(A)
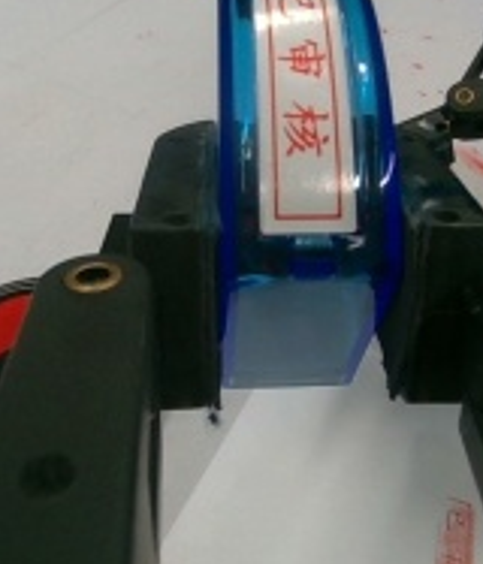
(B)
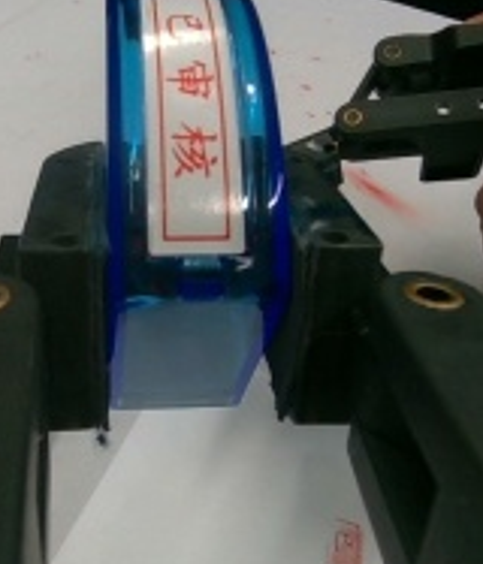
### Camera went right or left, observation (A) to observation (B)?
Right.

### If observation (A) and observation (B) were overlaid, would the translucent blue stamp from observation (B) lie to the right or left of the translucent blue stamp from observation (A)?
Left.

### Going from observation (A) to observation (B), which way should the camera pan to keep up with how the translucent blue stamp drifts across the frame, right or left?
Left.

